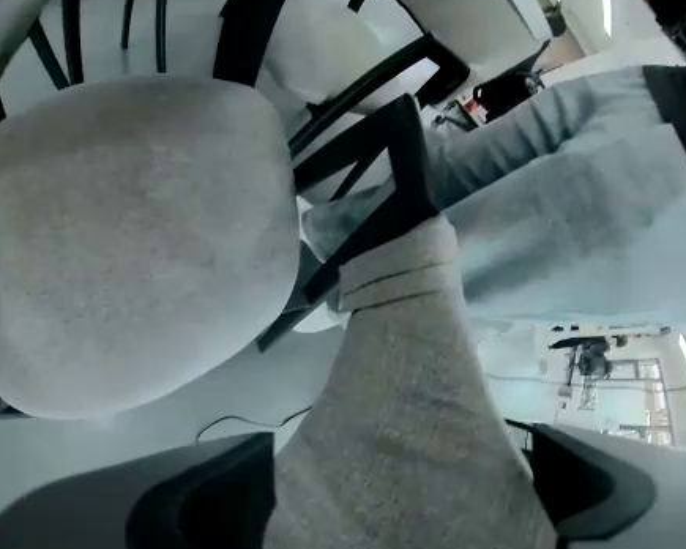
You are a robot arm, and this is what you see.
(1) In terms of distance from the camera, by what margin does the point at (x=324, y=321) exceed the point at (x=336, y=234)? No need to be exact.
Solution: The point at (x=324, y=321) is farther by 0.17 meters.
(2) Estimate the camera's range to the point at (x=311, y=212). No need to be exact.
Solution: Approximately 0.72 meters.
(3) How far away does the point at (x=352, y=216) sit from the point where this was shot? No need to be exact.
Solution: 0.58 meters or so.
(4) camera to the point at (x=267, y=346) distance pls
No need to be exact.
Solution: 0.66 meters, roughly.
